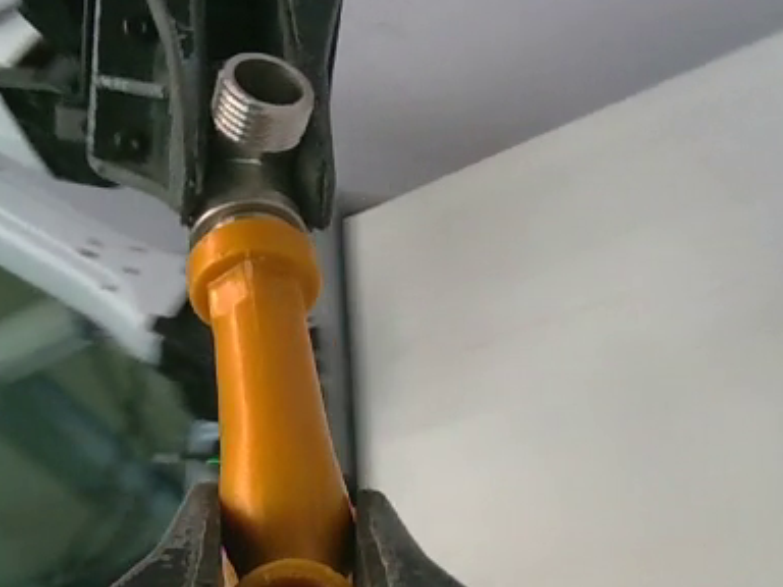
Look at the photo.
Verify: width of the grey threaded fitting located at (262, 90) > 1 centimetre? yes
Say the depth of the grey threaded fitting located at (262, 90). Use cm. A rough figure will do. Tell me briefly. Roughly 17 centimetres from the viewpoint.
